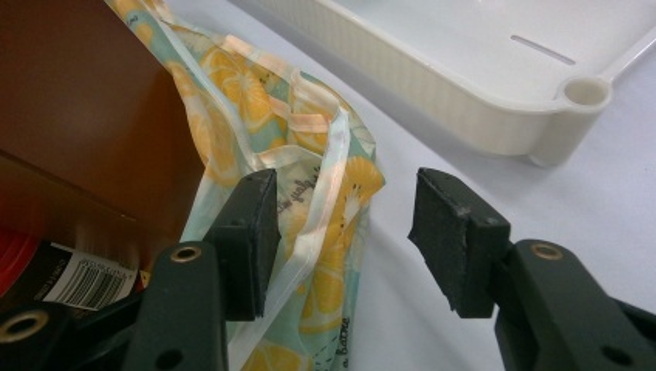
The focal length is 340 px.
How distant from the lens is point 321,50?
22.0 centimetres

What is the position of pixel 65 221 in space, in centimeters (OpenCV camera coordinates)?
(-8.0, 1.1, 10.2)

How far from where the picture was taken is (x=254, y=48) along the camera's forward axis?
178 millimetres

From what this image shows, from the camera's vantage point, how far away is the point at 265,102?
153mm

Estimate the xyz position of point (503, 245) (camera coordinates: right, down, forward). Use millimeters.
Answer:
(37, 13, 70)

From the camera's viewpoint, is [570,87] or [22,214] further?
[570,87]

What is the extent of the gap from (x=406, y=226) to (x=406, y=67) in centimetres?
7.4

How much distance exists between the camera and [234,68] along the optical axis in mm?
154

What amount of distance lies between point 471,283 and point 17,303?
14.7cm

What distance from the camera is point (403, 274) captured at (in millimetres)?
140

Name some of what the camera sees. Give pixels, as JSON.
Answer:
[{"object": "brown box", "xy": [84, 108]}]

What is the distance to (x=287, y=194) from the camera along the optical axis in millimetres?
115

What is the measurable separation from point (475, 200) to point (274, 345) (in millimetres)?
71

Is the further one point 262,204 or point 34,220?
point 34,220

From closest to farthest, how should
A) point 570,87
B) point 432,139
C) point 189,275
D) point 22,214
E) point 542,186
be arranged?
point 189,275 < point 22,214 < point 570,87 < point 542,186 < point 432,139

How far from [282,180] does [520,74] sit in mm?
137

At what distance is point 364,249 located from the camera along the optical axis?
0.148 meters

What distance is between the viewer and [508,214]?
14.1 centimetres
